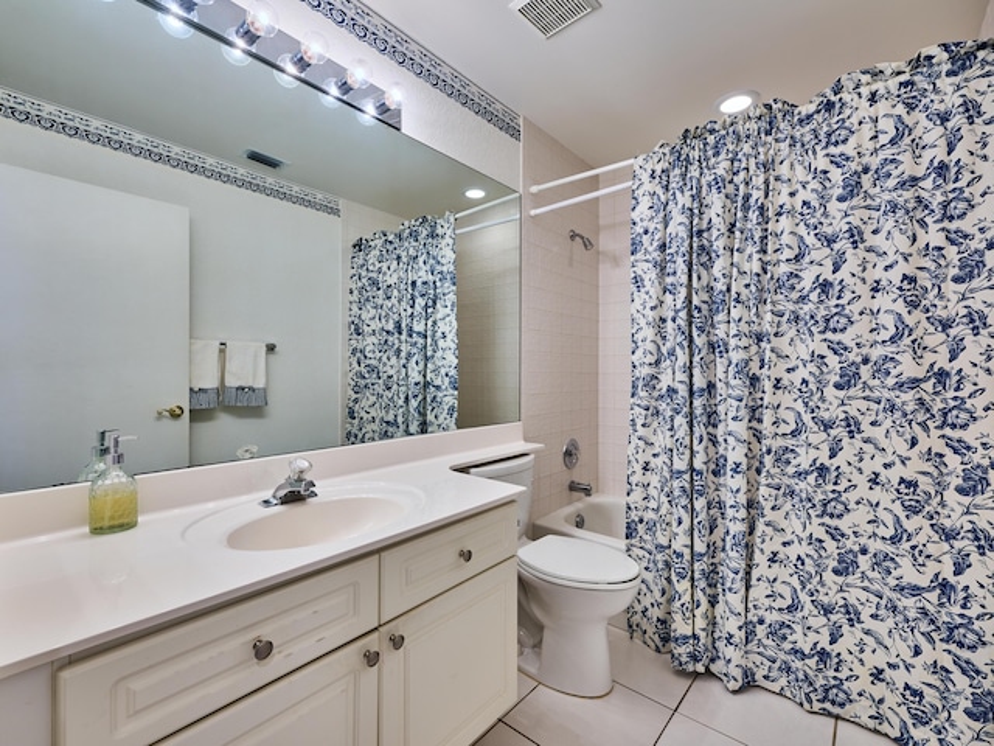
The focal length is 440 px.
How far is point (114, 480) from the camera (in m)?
0.934
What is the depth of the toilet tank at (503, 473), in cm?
188.0
